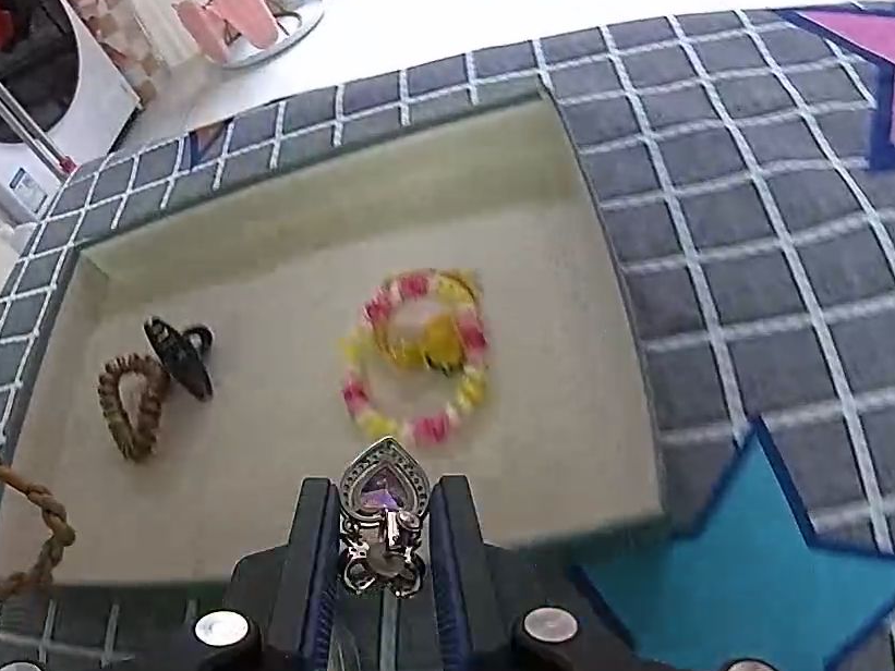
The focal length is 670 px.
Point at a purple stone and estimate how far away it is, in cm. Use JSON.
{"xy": [387, 515], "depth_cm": 12.1}
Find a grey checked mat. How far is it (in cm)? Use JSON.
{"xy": [889, 352], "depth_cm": 19.7}
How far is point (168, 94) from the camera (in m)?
1.854
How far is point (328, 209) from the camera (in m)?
0.341
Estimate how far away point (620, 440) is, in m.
0.223
